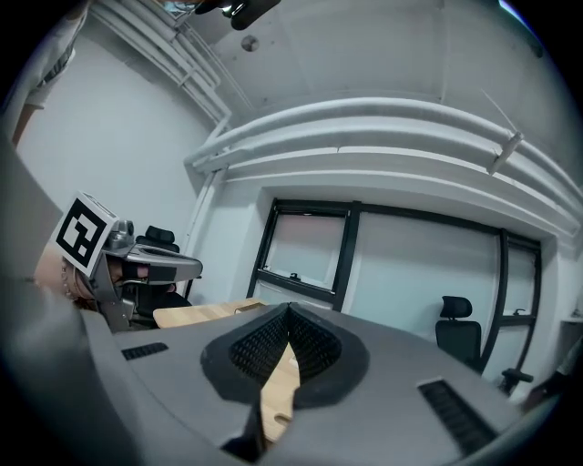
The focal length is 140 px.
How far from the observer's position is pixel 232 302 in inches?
31.74

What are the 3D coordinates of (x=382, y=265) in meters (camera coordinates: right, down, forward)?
(0.757, 0.254, 1.014)

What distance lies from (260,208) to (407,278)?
148.2 cm

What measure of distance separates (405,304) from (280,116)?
5.471 ft

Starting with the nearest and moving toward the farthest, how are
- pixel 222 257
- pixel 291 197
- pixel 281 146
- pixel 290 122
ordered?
pixel 290 122 < pixel 281 146 < pixel 222 257 < pixel 291 197

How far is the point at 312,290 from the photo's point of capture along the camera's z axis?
3.743 ft

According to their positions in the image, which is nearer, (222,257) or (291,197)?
(222,257)

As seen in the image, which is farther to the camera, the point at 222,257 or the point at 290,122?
the point at 222,257

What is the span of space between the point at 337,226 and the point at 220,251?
1.191 metres

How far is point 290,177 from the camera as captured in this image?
122.6 centimetres

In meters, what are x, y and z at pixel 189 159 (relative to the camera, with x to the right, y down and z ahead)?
(-1.218, -0.906, 1.312)

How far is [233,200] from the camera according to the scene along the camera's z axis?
1.470 meters

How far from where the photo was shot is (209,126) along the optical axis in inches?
59.66

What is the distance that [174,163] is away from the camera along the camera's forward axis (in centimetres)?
126.8

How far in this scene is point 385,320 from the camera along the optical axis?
0.884 metres

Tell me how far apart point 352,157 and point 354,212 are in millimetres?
464

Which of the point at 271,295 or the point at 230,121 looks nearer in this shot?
the point at 271,295

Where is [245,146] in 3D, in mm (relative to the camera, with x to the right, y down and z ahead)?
(-424, -825, 1111)

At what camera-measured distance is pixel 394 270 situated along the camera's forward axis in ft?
3.144

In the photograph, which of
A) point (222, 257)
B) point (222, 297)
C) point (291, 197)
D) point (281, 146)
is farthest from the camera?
point (291, 197)

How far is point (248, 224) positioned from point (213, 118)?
157.4 cm

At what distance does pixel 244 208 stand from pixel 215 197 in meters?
0.564

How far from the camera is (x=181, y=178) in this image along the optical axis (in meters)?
1.395
